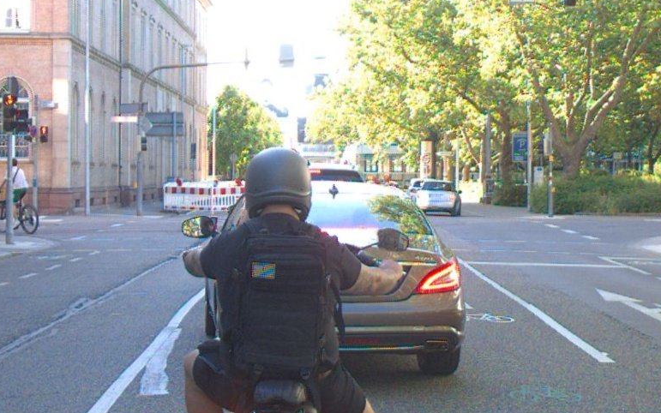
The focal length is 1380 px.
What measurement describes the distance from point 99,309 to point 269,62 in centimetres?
3630

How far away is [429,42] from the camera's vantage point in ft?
233

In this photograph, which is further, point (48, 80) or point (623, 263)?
point (48, 80)

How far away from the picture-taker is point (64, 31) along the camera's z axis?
4812 cm

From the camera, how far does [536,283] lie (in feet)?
65.5

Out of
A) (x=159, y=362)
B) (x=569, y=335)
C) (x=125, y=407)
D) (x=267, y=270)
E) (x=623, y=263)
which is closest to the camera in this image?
(x=267, y=270)

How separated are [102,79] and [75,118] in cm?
520

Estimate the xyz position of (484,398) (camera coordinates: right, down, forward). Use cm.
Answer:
(105, 125, 947)

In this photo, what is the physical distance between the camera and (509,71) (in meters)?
55.6

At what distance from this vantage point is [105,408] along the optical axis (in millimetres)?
9201

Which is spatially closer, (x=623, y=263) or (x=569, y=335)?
(x=569, y=335)

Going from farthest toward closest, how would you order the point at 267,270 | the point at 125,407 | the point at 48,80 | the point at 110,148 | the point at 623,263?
the point at 110,148 > the point at 48,80 > the point at 623,263 > the point at 125,407 > the point at 267,270

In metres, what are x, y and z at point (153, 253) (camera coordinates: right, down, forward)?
(-3.47, 0.87, 27.23)

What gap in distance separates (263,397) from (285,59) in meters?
47.2

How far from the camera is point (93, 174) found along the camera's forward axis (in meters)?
53.3

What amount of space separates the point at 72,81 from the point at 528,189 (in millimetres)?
21926

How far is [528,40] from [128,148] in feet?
58.9

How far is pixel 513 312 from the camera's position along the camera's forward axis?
15519 millimetres

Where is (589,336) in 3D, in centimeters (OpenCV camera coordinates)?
(250, 120, 1337)

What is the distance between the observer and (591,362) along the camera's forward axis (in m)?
11.4

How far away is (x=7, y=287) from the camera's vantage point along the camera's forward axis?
19.4 metres

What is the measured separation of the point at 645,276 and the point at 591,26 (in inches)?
1494

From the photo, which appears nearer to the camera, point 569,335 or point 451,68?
point 569,335
